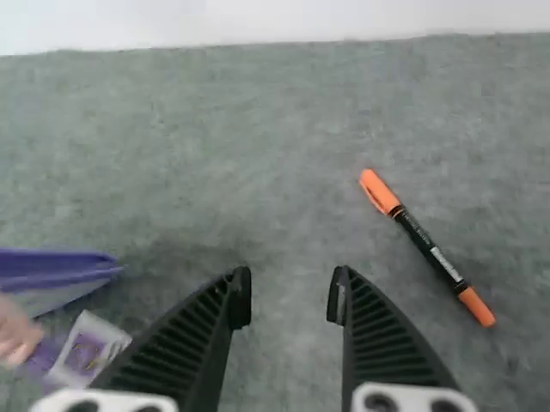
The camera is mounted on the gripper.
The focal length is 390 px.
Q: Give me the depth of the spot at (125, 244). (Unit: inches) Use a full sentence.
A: The z-distance from the camera to the spot at (125, 244) is 12.4 inches.
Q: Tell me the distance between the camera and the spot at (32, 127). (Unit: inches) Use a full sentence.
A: The spot at (32, 127) lies at roughly 15.5 inches from the camera.
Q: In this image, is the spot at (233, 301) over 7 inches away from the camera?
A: no
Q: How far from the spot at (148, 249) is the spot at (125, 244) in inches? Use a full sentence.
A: The segment joining the spot at (125, 244) and the spot at (148, 249) has a length of 0.8 inches.
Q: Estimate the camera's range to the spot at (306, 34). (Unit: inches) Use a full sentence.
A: The image puts the spot at (306, 34) at a depth of 16.0 inches.
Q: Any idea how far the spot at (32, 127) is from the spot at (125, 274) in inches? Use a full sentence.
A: Going straight from the spot at (32, 127) to the spot at (125, 274) covers 8.2 inches.
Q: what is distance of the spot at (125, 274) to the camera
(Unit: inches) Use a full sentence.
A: From where the picture was taken, the spot at (125, 274) is about 11.9 inches away.
